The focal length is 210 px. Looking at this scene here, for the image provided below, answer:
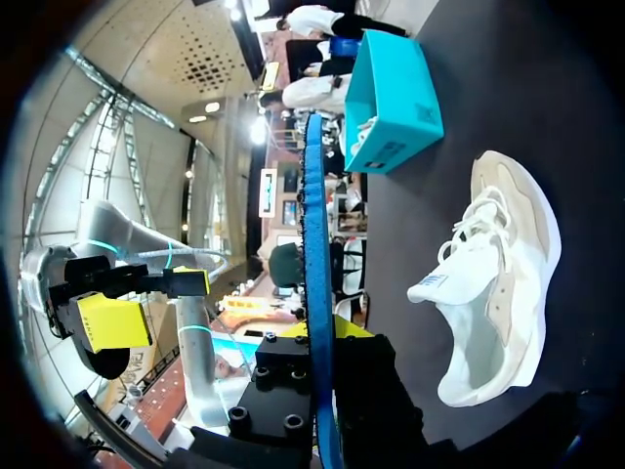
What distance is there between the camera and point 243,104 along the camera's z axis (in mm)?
4442

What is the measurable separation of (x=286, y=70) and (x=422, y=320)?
5944 mm

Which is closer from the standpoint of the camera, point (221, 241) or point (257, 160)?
point (257, 160)

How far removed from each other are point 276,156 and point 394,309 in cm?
578.8

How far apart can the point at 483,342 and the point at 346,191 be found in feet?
8.77

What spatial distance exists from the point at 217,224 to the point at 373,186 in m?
6.12

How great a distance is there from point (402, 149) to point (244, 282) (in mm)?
6788

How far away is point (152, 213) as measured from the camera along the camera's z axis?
3595mm

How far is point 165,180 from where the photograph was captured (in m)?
3.98

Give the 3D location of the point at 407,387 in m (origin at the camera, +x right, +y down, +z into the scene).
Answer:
(0.214, 0.387, 0.409)

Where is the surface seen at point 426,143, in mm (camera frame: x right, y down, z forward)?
(211, -206, 364)

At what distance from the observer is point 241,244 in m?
6.21

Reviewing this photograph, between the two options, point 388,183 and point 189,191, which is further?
point 189,191

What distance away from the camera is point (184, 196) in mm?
4864

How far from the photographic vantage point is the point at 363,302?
918 mm

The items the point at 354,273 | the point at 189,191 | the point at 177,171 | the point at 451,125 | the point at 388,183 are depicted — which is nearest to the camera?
the point at 451,125

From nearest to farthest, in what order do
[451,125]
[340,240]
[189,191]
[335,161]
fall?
[451,125]
[340,240]
[335,161]
[189,191]

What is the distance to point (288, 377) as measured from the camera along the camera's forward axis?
5.7 centimetres

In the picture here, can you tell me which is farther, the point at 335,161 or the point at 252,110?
the point at 252,110

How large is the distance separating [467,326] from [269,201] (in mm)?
5996

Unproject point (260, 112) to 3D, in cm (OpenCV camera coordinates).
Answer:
(-181.4, -350.2, 466.8)

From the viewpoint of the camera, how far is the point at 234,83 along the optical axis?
3.94 meters

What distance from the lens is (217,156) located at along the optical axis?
517.5 centimetres
